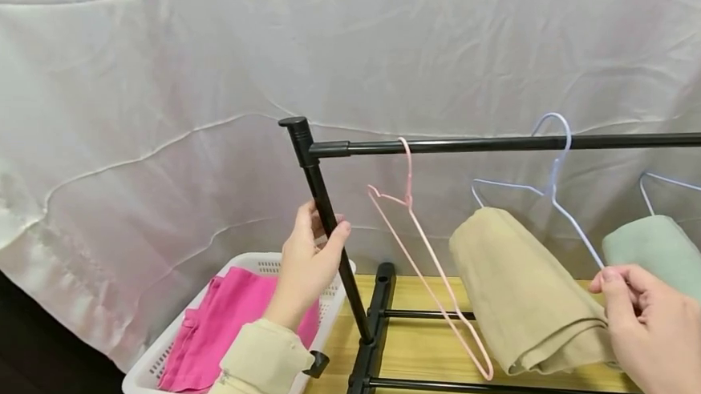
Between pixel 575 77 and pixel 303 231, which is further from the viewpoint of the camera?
pixel 575 77

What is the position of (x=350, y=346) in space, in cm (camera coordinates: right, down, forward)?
(0.0, 30.3, 68.6)

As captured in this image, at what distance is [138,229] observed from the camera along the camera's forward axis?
61.8 cm

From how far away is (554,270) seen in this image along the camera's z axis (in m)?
0.424

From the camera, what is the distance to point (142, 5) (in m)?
0.574

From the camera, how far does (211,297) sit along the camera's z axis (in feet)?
2.286

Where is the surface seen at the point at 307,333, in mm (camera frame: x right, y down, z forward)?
(-79, 281, 704)

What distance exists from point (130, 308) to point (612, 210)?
80.2 centimetres

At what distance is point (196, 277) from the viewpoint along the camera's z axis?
763 mm

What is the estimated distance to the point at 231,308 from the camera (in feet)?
2.302

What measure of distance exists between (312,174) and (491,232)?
26.3cm

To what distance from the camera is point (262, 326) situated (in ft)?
1.278

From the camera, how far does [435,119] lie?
601mm

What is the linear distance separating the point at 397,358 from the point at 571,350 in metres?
0.347

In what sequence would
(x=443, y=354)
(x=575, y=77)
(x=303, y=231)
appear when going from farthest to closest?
(x=443, y=354) > (x=575, y=77) > (x=303, y=231)

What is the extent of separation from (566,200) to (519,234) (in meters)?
0.217

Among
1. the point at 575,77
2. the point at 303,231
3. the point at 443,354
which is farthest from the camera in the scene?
the point at 443,354

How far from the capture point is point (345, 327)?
74.5 centimetres

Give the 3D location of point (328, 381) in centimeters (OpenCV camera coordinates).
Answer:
(-3.7, 33.8, 61.3)

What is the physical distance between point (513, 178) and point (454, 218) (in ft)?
0.471

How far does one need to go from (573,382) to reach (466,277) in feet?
0.859

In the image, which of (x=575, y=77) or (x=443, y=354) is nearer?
(x=575, y=77)
